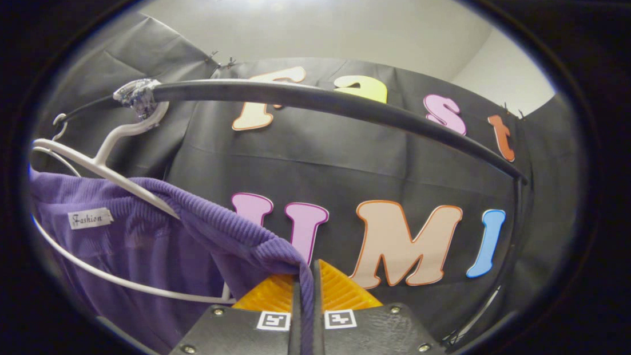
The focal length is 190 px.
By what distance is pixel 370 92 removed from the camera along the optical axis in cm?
63.0

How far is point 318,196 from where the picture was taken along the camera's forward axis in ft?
1.62

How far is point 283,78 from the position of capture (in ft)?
2.28

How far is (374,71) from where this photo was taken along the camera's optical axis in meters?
0.70

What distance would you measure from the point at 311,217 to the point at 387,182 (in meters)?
0.24

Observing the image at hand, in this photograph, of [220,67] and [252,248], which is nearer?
[252,248]

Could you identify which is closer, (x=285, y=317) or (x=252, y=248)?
(x=285, y=317)

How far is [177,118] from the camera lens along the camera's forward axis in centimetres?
54.9

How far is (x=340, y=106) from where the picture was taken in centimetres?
9.9

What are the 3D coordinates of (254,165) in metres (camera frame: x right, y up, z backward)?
(-0.192, 0.045, -0.552)

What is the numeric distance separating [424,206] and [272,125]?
0.57 metres

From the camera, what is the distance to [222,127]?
62.4cm

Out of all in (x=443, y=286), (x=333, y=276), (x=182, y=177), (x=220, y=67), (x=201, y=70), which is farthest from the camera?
(x=220, y=67)

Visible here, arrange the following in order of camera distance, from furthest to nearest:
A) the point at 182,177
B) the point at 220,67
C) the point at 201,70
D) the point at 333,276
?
the point at 220,67
the point at 201,70
the point at 182,177
the point at 333,276

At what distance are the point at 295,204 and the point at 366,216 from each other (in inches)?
7.64

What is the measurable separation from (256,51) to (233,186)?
0.94 meters

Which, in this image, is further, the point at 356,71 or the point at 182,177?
the point at 356,71

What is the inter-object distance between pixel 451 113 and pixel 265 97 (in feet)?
2.85

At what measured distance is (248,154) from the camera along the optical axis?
56.7 centimetres

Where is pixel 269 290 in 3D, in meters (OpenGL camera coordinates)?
(-0.027, -0.078, -0.090)

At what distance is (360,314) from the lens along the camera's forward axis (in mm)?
59

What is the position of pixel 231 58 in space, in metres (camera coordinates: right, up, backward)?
(-0.519, 0.874, -0.846)

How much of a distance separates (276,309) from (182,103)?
0.86m
